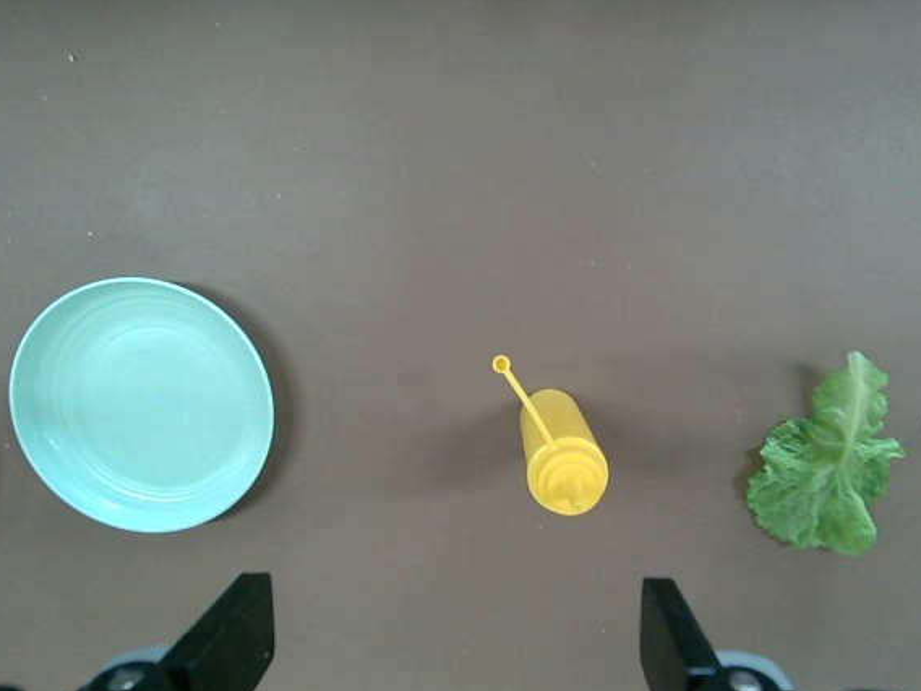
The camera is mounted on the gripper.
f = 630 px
**Choose one: which is closer to the gripper's fingertips, the mint green plate at (x=141, y=401) or the yellow squeeze bottle?
(A) the mint green plate
(B) the yellow squeeze bottle**
B

**With the gripper held still, would the lettuce leaf need to move right to line up with it?
(A) No
(B) Yes**
A

